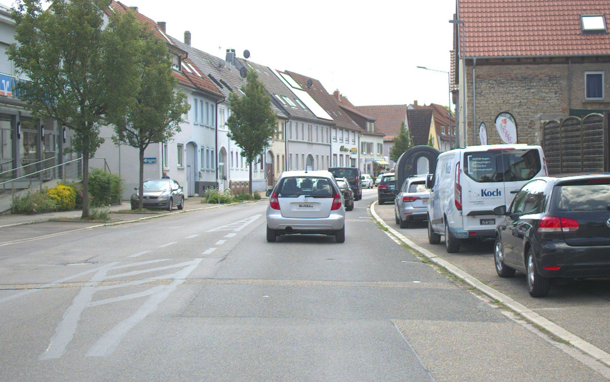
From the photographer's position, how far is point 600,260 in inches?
502

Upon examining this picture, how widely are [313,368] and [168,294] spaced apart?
5582mm

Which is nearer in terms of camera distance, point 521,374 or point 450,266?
point 521,374

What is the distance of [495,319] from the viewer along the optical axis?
1216cm

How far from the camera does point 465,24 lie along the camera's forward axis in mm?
48806

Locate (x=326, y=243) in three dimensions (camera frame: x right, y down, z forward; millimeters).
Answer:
(505, 1193, 25470)

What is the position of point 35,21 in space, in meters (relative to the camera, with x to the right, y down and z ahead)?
(-9.51, -5.94, 38.94)

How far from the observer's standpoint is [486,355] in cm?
964

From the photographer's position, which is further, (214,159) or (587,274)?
(214,159)

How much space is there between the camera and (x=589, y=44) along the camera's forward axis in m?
53.6

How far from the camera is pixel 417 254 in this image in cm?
2233

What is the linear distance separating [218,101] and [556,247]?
60.8m

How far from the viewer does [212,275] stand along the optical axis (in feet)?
54.7

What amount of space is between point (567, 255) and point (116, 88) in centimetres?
2937

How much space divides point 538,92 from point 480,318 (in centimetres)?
4309

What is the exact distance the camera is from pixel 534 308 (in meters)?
12.9

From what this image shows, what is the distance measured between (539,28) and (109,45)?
78.6 ft

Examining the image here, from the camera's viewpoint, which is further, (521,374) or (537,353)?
(537,353)

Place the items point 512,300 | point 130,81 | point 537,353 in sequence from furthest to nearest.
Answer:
point 130,81 > point 512,300 > point 537,353

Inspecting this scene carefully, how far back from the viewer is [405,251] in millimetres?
22904

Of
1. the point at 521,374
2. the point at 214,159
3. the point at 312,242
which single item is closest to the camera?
the point at 521,374

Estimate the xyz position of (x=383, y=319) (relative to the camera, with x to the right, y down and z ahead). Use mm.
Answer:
(839, 1359, 11741)

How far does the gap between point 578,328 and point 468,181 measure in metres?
9.05
